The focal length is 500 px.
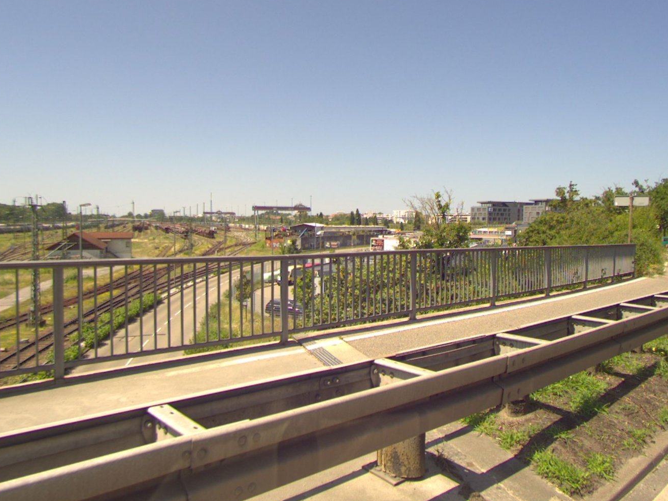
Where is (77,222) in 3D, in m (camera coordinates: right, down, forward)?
(-19.34, -2.01, 37.08)

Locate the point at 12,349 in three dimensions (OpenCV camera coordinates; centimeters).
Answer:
(-2399, 711, 3665)

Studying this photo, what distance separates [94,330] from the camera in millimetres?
38262

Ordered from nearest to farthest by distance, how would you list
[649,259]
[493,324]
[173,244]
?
[493,324]
[649,259]
[173,244]

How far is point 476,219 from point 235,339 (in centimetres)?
2395

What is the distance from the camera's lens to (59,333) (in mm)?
42092

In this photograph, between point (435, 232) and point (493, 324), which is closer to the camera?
point (493, 324)

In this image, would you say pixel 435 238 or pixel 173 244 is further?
pixel 173 244

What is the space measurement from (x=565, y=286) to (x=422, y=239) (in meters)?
7.65

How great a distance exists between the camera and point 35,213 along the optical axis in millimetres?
43680

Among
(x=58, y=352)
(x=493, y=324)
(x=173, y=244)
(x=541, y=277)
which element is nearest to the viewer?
(x=493, y=324)

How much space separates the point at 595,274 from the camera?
507 inches

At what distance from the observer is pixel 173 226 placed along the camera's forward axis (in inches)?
2634

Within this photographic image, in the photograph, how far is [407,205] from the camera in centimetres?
1905

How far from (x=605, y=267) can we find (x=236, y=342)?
27.3m

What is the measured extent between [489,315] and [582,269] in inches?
223

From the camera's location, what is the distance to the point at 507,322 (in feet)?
24.3

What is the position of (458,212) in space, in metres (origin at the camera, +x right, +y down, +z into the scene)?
(4.37, -1.28, 17.92)

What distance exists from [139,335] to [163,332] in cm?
204

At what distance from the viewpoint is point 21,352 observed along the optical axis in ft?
118

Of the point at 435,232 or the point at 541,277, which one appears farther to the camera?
the point at 435,232

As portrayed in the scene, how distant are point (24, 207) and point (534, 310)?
150ft

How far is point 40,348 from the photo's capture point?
122 feet
